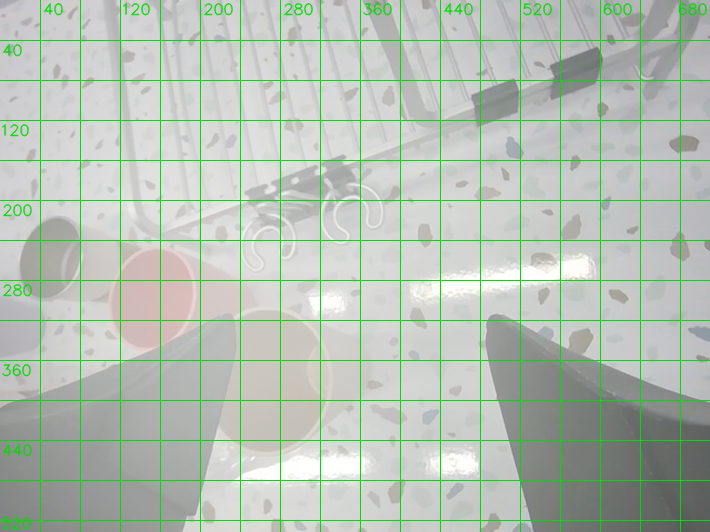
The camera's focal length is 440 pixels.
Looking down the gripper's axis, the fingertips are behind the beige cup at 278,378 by 3 inches.
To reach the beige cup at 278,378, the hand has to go left.
